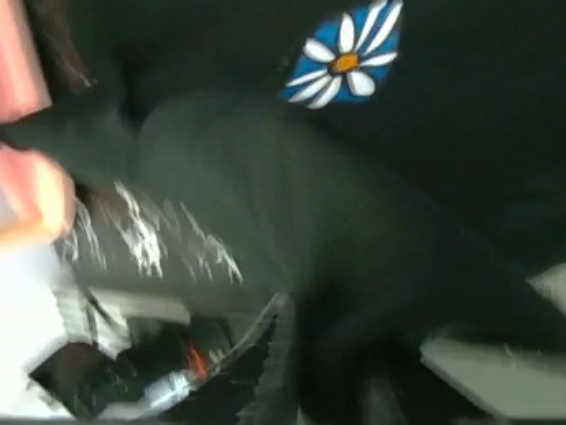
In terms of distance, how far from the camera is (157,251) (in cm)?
70.8

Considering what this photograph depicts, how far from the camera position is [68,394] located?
598 mm

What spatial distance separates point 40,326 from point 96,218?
0.777 feet

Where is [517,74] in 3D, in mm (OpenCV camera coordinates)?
(121, -71, 325)

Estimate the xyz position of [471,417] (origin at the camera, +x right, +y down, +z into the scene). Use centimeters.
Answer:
(2.3, 2.5, 7.5)

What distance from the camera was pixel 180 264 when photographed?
0.68m

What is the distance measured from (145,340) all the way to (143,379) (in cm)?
5.3

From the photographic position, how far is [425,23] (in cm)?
35.9

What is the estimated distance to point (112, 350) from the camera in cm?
64.8

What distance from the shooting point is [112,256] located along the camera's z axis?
788 millimetres

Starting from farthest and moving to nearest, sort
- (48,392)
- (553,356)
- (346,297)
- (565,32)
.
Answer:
(48,392) → (553,356) → (565,32) → (346,297)

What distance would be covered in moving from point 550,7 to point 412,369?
0.28m

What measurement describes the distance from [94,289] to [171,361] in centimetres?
22.2

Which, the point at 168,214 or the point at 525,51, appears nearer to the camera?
the point at 525,51

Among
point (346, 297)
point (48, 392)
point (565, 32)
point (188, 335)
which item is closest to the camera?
point (346, 297)

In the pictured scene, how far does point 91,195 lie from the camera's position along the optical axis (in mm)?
783

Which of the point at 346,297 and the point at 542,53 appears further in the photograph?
the point at 542,53

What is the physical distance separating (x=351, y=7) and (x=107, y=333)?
0.59 metres

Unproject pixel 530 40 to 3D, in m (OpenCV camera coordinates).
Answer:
(0.126, -0.088, 0.320)

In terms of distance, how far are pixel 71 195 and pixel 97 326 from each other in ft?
0.60

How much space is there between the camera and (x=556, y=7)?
31.1 cm

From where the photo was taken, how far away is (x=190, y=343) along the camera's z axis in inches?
27.19
